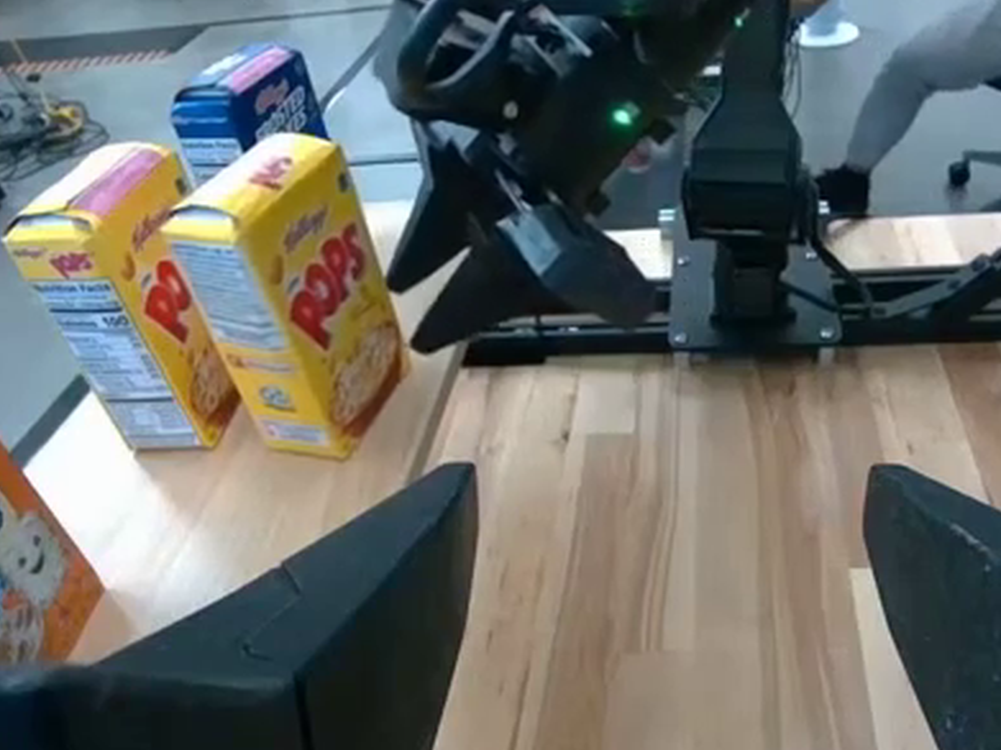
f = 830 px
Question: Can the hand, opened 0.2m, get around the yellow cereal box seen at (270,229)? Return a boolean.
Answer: true

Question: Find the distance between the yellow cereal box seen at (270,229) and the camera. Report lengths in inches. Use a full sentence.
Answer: From the lens, the yellow cereal box seen at (270,229) is about 12.5in away.

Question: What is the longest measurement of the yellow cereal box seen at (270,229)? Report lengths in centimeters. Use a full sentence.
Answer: Lengthwise, the yellow cereal box seen at (270,229) comes in at around 13.1cm.

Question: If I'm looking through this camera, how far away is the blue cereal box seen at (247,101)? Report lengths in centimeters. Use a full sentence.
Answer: In camera coordinates, the blue cereal box seen at (247,101) has a depth of 42.9cm.

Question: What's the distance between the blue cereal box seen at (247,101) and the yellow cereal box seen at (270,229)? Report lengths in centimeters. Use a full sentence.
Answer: The estimated distance from the yellow cereal box seen at (270,229) to the blue cereal box seen at (247,101) is 15.0cm.

